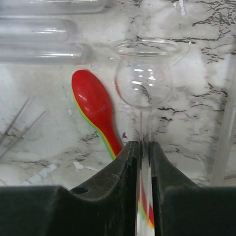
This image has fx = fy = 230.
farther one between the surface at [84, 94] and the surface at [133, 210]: the surface at [84, 94]
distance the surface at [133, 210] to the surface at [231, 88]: 3.3 in
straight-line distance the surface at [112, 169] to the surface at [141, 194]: 3.2 in
